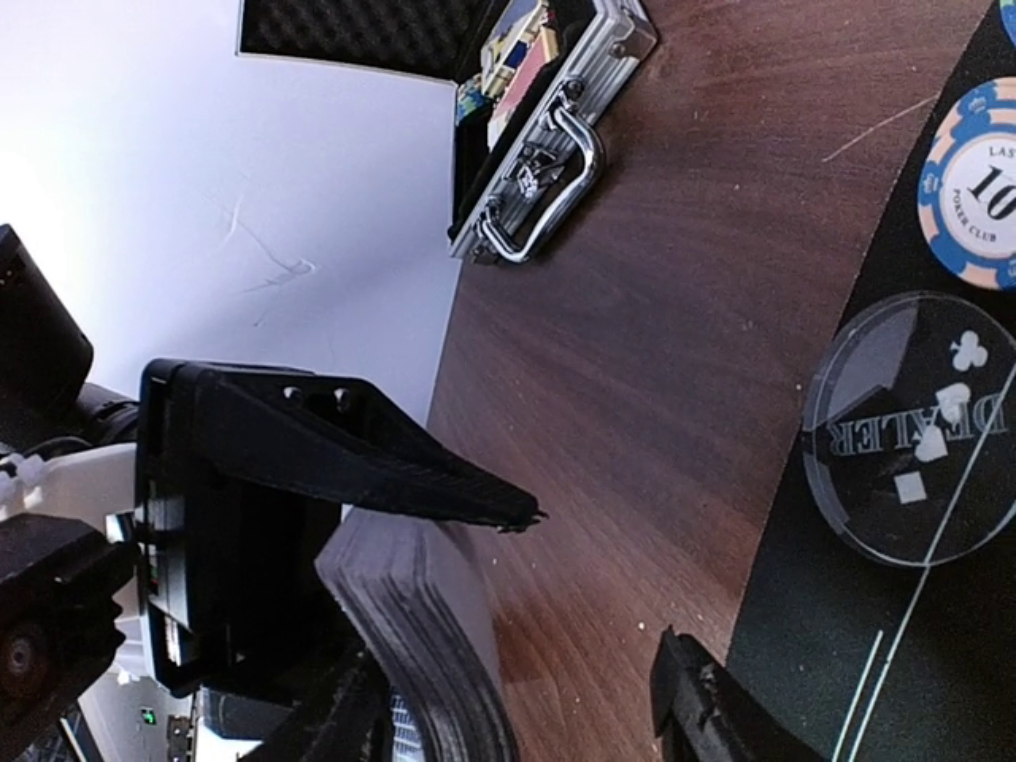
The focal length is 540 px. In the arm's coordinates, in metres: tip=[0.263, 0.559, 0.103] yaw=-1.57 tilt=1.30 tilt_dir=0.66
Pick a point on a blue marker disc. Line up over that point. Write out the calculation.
Blue marker disc: pixel (969, 237)
Going straight down, the gripper lands at: (793, 627)
Offset right in the picture ≈ 0.078 m
Offset up in the picture ≈ 0.070 m
Picture right, in the arm's axes = (cos(yaw), sin(yaw)) = (cos(-1.57), sin(-1.57)) = (0.001, -1.000)
Picture up, in the arm's axes = (-sin(yaw), cos(yaw)) = (1.000, 0.001)
Move = offset right · picture right + offset up · picture up = 0.078 · (0.001, -1.000) + 0.070 · (1.000, 0.001) = (0.070, -0.078) m
Goal = tip + move = (0.263, 0.559) + (0.070, -0.078) = (0.333, 0.481) m
Length of the move = √(0.070² + (-0.078)²) = 0.105 m
Lined up to begin with (within 0.02 m)? 0.105 ≥ 0.02, so no
